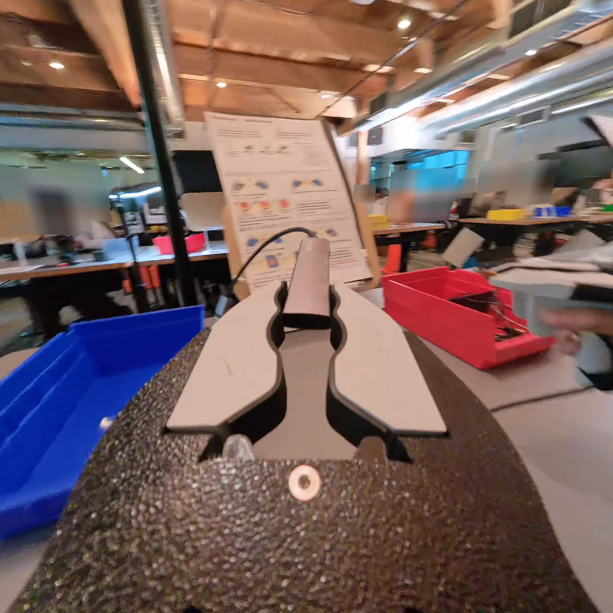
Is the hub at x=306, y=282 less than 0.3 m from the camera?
Yes.

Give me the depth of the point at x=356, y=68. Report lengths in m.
4.961 m.

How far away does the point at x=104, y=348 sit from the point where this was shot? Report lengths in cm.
45.4 cm.

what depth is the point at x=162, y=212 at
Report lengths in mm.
2350 mm.

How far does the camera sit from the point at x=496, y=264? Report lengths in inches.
33.2 in.

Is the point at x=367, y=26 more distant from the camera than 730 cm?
No.

